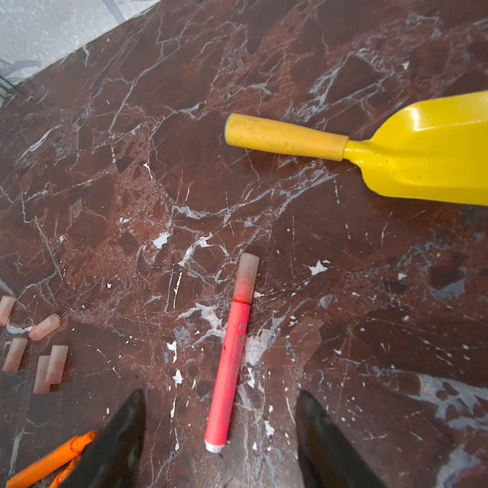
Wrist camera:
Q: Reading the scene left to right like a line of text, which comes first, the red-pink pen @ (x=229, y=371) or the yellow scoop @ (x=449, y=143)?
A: the red-pink pen
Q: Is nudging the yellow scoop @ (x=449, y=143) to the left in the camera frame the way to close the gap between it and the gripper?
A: yes
